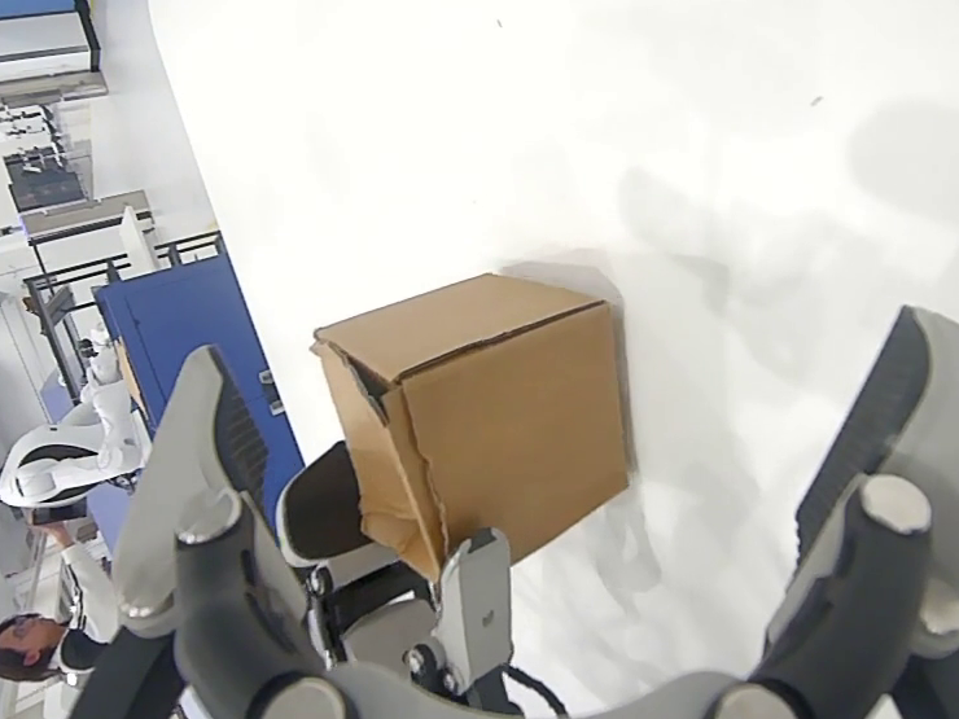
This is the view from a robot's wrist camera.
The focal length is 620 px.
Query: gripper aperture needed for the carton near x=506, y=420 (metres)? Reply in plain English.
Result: 0.102 metres wide.
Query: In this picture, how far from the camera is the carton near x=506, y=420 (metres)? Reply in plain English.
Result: The carton near x=506, y=420 sits about 0.200 metres away.
